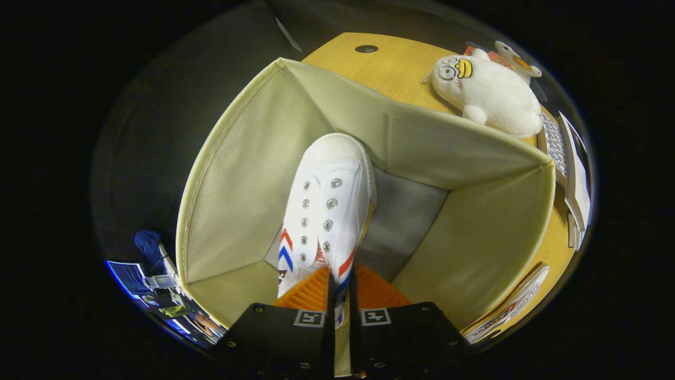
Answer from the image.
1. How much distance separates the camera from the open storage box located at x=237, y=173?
Roughly 0.115 m
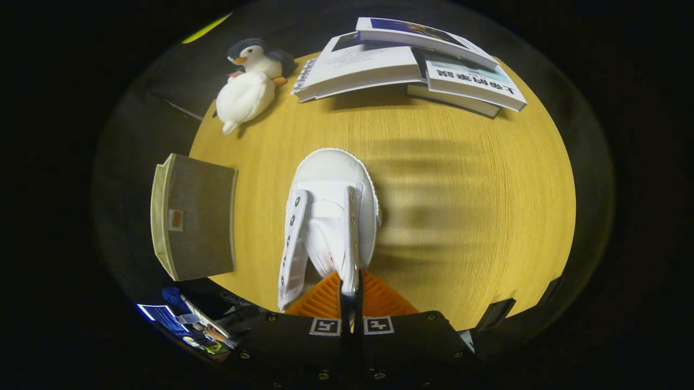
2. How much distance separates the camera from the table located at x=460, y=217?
Roughly 0.212 m
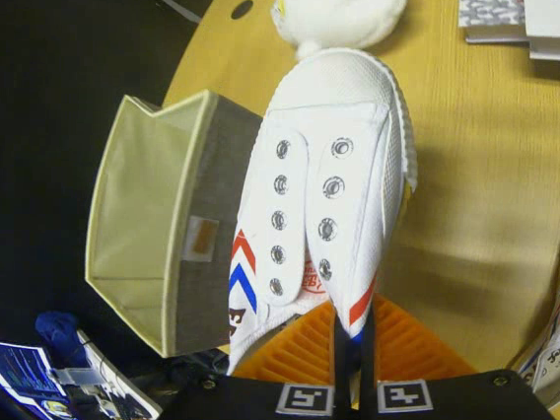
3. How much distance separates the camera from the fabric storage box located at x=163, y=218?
Roughly 0.420 m
